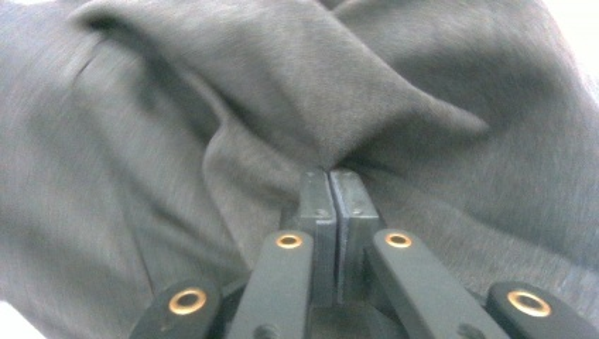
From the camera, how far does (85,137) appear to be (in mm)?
169

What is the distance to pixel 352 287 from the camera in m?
0.091

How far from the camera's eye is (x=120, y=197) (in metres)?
0.167

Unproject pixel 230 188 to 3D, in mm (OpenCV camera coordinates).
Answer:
(-36, 10, 165)

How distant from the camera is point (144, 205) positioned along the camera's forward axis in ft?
0.549

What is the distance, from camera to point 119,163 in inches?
6.64

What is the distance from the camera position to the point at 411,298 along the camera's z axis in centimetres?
5.9

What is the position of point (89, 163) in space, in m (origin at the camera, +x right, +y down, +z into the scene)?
(-0.116, -0.004, 0.169)

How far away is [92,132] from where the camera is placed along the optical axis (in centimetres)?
16.9

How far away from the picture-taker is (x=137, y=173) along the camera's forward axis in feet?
0.552

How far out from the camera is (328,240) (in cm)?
9.0

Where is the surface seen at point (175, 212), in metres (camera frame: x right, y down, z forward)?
(-0.067, 0.024, 0.168)
